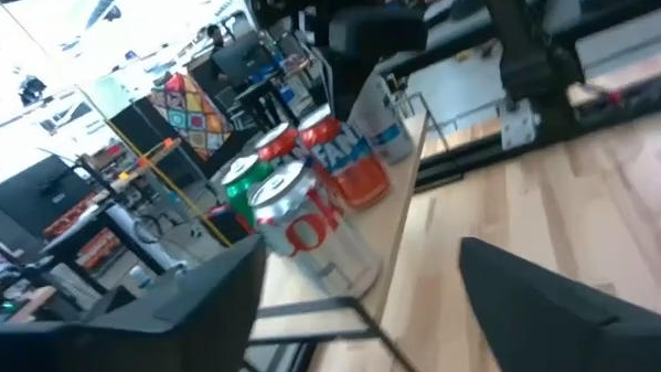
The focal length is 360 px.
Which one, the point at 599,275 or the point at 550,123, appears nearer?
the point at 599,275

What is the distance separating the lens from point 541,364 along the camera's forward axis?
0.07 metres

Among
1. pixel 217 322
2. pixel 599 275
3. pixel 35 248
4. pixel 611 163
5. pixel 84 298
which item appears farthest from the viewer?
pixel 84 298

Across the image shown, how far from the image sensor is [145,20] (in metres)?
4.23

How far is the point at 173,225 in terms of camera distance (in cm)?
411.3

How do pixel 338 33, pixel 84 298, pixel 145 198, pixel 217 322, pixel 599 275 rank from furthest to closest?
pixel 145 198, pixel 84 298, pixel 599 275, pixel 338 33, pixel 217 322

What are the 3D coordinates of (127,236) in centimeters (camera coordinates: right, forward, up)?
(-182.3, 318.4, -45.6)

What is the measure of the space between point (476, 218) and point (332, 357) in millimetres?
288

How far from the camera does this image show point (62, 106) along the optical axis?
3.83 meters

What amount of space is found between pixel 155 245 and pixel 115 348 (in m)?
3.67

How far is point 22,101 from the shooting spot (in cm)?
365.6

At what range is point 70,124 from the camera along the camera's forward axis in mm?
3873

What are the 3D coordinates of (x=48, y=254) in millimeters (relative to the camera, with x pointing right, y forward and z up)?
(-2146, 2681, -520)

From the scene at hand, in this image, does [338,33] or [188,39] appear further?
[188,39]

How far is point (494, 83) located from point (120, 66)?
13.415ft

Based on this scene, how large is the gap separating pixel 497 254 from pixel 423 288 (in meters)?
0.42

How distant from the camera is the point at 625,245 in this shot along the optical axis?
1.218ft

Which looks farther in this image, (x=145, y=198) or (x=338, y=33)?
(x=145, y=198)

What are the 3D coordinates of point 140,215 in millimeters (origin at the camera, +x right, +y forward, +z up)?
(-1772, 3316, -279)

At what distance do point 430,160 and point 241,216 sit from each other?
1.388ft

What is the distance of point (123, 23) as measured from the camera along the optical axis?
4.15 m

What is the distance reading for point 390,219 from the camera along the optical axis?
15.30 inches

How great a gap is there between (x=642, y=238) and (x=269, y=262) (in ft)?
1.37
